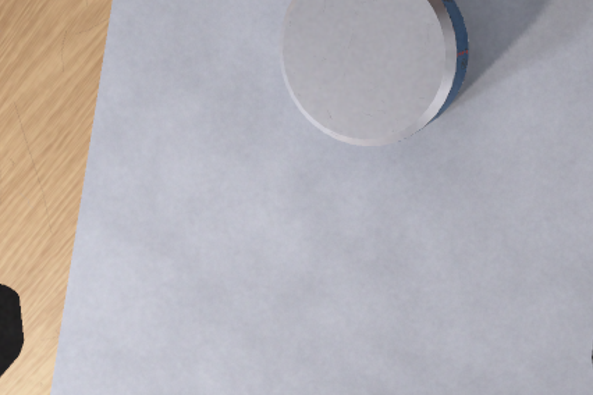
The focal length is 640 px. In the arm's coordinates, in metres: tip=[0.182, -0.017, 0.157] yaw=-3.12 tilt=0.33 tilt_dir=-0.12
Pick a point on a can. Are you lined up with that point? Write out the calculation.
Can: at (373, 50)
Spot straight below the gripper: (498, 120)
Error right in the picture ~ -0.052 m
Error up in the picture ~ 0.032 m
Picture right, in the arm's axes = (cos(yaw), sin(yaw)) = (cos(-3.12), sin(-3.12)) = (-1.000, -0.022)
Picture up, in the arm's axes = (-sin(yaw), cos(yaw)) = (0.022, -1.000)
Move = error right * picture right + error up * picture up = -0.052 * (-1.000, -0.022) + 0.032 * (0.022, -1.000) = (0.053, -0.031) m
Target = tip + move = (0.182, -0.017) + (0.053, -0.031) = (0.235, -0.048) m
Length of the move = sqrt(0.053**2 + (-0.031)**2) = 0.061 m
Lined up (within 0.02 m)? 0.061 >= 0.02, so no
